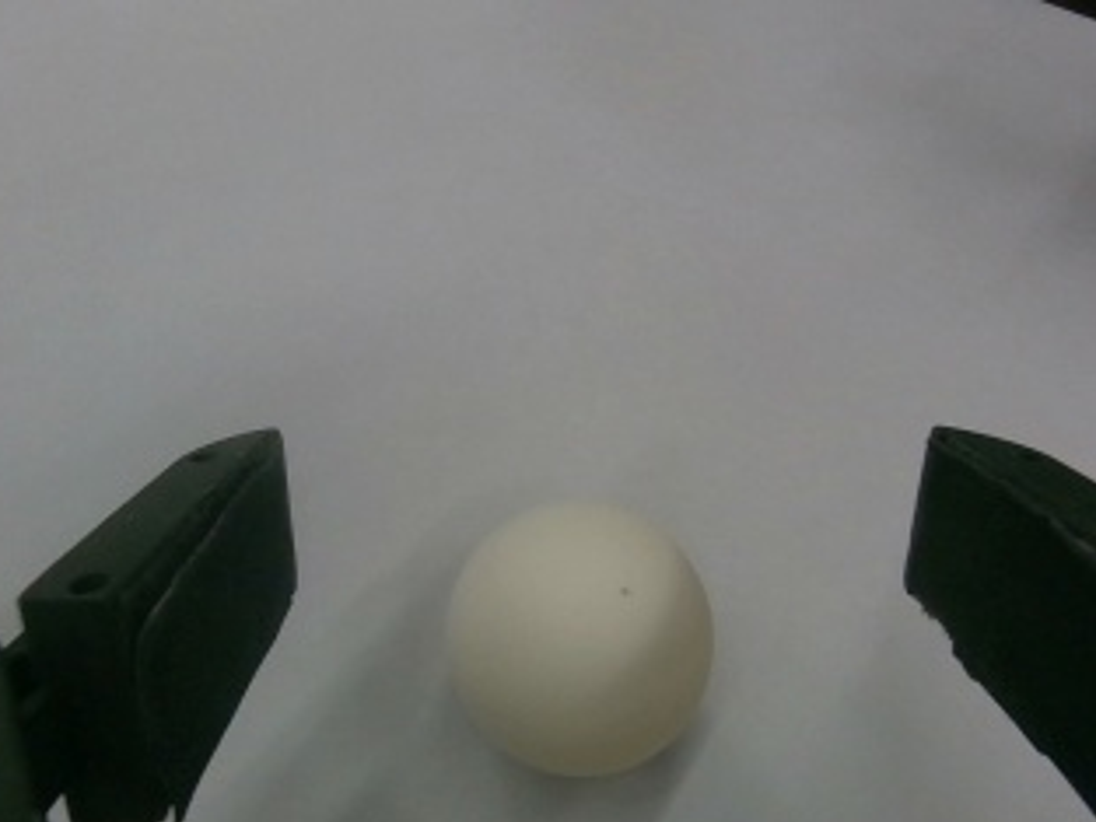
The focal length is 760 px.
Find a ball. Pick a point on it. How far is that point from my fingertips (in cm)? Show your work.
Where the fingertips would meet: at (586, 470), depth ≈ 11.4 cm
Ball: at (579, 638), depth ≈ 10.0 cm
Ahead = object depth − fingertip depth = 10.0 − 11.4 = -1.4 cm
Right of the fingertips ≈ -0.2 cm
Down from the fingertips ≈ 2.1 cm
Straight-line distance = √(ahead² + right² + down²) = √((-1.4)² + (-0.2)² + 2.1²) = 2.5 cm
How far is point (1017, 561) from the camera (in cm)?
7.6
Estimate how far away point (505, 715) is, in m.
0.105
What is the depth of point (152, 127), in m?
0.216
